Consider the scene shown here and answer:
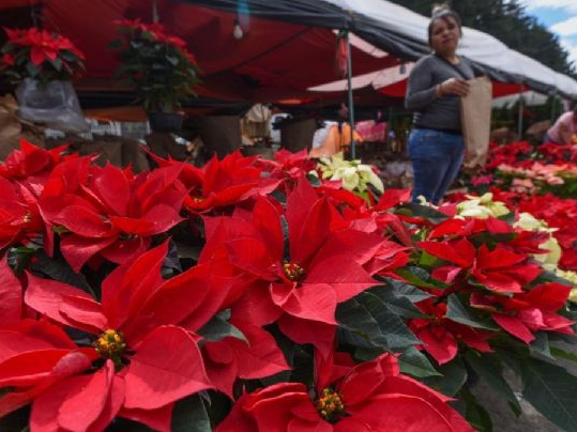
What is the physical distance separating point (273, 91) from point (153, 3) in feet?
11.6

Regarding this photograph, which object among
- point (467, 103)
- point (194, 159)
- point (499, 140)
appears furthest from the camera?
point (499, 140)

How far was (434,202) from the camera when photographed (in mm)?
2655

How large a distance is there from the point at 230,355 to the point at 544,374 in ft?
2.42

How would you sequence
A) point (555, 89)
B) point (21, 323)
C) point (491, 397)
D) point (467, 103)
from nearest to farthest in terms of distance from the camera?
point (21, 323), point (491, 397), point (467, 103), point (555, 89)

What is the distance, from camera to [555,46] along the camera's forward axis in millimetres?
34638

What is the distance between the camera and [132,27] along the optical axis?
110 inches

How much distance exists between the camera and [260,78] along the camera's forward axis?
635cm

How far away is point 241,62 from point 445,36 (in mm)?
3498

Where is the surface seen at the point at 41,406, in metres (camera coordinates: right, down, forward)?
(-0.20, 0.16, 0.32)

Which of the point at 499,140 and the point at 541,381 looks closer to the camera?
the point at 541,381

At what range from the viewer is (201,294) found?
1.35 ft

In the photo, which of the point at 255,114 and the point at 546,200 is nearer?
the point at 546,200

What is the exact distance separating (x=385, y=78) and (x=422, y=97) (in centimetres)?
646

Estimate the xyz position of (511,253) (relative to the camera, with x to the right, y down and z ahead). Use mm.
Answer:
(462, 79, 833)

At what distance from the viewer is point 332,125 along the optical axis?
1366 cm

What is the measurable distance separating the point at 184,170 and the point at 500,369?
799 mm

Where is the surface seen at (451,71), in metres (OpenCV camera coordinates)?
(0.99, -0.89, 2.44)

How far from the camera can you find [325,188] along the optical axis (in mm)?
901

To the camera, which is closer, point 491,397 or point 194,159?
point 491,397

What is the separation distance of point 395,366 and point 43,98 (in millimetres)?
2585

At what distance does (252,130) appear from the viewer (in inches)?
449

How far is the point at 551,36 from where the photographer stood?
35140 millimetres
